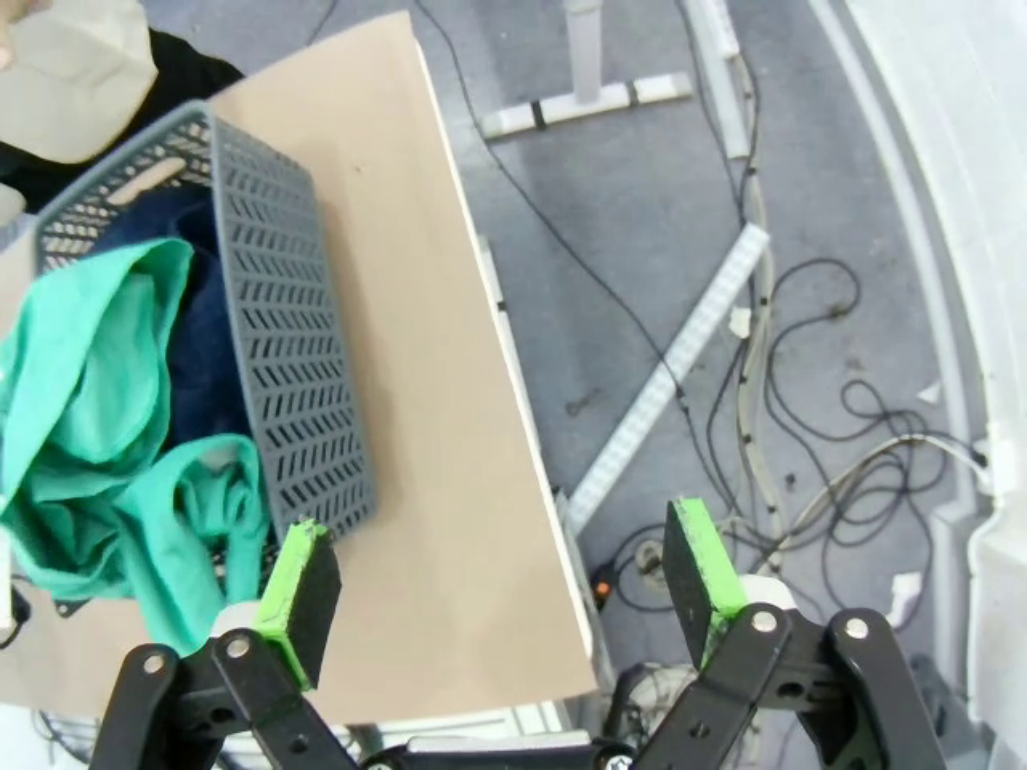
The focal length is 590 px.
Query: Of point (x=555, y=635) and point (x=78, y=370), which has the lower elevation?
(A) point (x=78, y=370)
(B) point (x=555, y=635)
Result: B
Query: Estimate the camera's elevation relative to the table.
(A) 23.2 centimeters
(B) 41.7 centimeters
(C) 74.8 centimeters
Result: B
